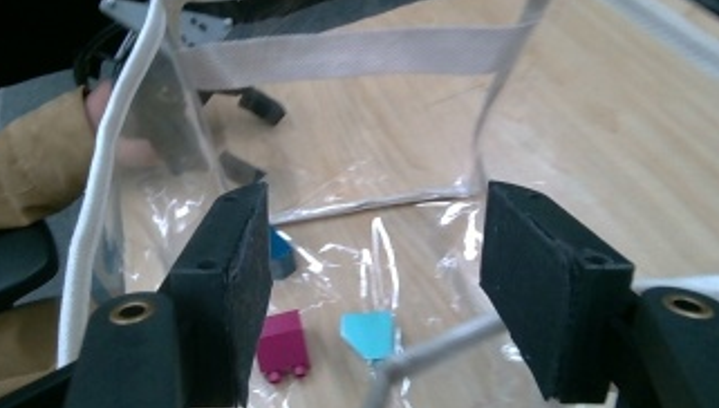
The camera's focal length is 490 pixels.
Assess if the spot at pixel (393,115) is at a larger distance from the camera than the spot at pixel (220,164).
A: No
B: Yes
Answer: B: Yes
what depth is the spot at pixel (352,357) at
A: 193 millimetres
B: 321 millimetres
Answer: B: 321 millimetres
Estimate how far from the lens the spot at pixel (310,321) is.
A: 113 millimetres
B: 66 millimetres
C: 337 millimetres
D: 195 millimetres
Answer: C: 337 millimetres
